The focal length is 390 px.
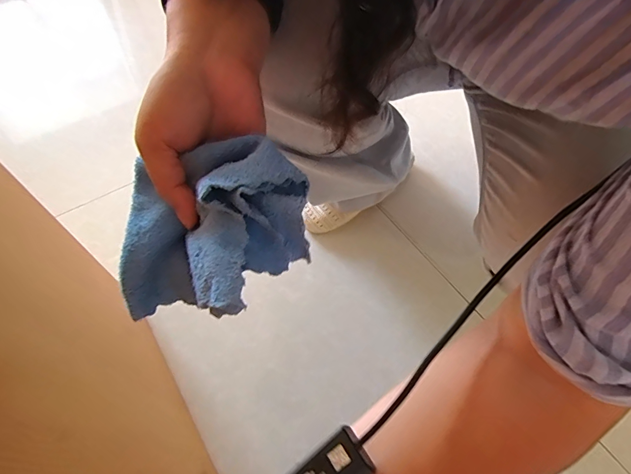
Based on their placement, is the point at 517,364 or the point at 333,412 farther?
the point at 333,412

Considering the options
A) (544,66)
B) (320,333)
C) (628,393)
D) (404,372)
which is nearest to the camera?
(628,393)

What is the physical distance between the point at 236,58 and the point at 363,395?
421 millimetres

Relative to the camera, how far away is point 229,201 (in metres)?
0.214

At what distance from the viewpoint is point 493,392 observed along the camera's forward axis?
232 millimetres

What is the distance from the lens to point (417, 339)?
535mm

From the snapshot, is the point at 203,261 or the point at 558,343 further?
the point at 203,261

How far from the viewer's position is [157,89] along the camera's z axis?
227 mm

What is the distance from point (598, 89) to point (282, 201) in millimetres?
168

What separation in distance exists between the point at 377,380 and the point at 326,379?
6.8 centimetres

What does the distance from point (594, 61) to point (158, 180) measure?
0.241m

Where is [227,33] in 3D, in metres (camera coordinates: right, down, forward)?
(-0.053, -0.123, 0.236)

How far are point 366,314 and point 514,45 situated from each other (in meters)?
0.423

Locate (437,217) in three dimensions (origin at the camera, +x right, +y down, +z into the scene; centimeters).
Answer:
(21.2, -3.5, 67.7)

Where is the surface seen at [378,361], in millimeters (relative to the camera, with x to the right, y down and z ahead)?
(85, 168, 525)

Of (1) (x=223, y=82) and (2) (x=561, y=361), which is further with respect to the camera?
(1) (x=223, y=82)

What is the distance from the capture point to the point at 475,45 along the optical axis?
9.13 inches

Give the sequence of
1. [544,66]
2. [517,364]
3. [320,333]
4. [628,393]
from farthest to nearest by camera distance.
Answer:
[320,333], [517,364], [544,66], [628,393]

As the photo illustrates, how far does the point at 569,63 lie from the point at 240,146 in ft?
0.603

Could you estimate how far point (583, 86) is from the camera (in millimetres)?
194

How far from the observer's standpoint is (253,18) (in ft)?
0.814

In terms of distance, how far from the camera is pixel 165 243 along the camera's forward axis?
0.833 feet

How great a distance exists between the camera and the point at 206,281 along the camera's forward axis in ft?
0.750
